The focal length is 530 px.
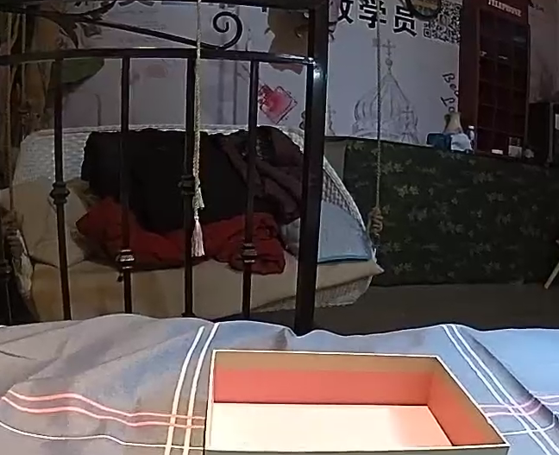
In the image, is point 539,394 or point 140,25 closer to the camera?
point 539,394

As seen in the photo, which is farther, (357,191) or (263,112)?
(263,112)

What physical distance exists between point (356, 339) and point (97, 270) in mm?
1005

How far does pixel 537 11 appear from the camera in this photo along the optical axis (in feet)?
10.556

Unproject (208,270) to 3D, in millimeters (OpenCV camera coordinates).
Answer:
(-196, 118, 1459)

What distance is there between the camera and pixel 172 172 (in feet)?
5.510

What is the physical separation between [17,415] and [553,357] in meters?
0.567

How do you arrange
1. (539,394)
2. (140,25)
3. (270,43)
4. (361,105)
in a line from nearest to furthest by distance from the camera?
(539,394)
(140,25)
(270,43)
(361,105)

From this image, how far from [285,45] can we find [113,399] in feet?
8.358

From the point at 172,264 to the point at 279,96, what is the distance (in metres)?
1.580

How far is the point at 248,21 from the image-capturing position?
267.2 centimetres

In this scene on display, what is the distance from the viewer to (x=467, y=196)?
8.982 ft

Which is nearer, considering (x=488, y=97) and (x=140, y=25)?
(x=140, y=25)

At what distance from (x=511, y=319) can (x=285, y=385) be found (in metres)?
2.152

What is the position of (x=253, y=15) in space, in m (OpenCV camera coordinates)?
(-0.122, -1.139, 2.671)

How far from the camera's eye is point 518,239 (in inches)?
113.14

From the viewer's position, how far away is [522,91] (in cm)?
316.5

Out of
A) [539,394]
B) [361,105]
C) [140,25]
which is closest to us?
[539,394]

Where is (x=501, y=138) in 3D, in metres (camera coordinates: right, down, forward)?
(1.389, -0.624, 3.145)

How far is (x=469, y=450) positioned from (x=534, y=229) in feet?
9.699

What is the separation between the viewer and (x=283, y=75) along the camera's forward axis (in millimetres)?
2748

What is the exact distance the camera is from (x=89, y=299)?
131.7 centimetres

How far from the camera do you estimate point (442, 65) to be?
10.083ft
